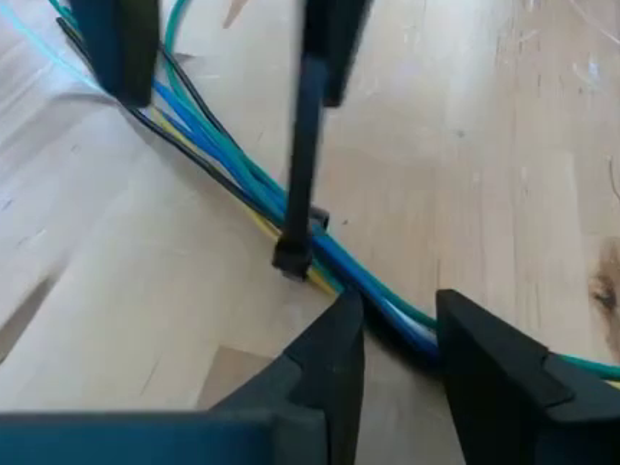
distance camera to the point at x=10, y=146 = 14.8 centimeters
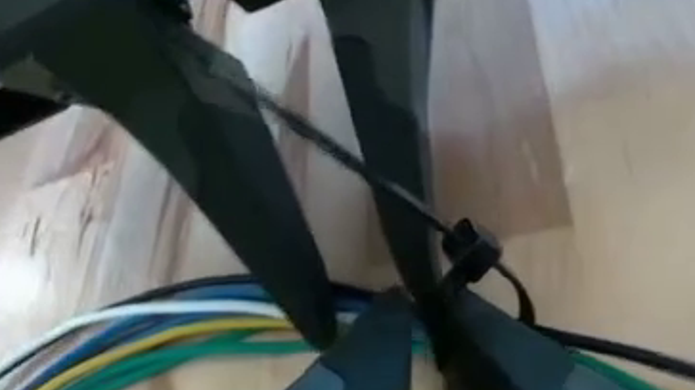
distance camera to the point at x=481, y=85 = 15.1 centimeters
